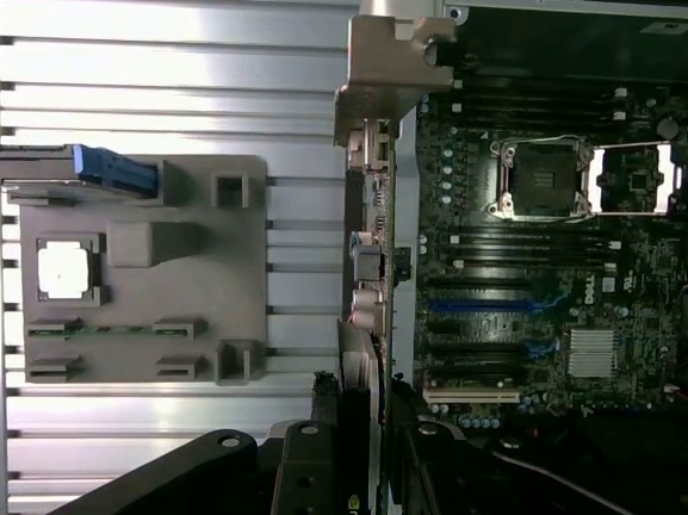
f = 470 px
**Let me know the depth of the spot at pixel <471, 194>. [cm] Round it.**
about 42 centimetres

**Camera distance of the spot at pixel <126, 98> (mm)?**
about 420 millimetres

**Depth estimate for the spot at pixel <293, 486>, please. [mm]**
about 82 millimetres

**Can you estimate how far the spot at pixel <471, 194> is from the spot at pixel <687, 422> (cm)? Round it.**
about 29 centimetres

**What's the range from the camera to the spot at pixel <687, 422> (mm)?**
about 426 millimetres

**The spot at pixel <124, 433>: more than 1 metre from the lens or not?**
no

